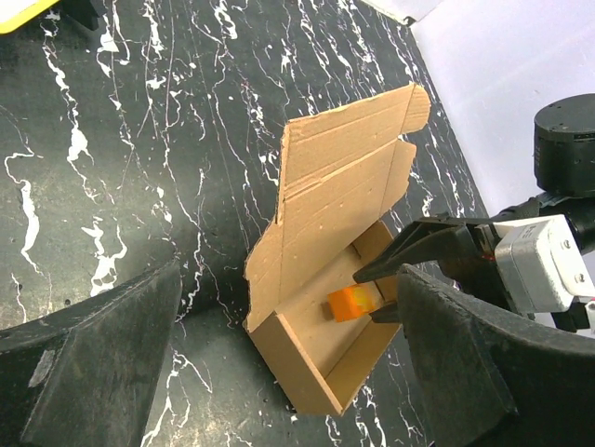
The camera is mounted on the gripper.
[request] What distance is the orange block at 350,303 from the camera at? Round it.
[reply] 13 inches
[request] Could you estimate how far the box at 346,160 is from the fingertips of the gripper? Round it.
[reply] 6 inches
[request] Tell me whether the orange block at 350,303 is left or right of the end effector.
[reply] right
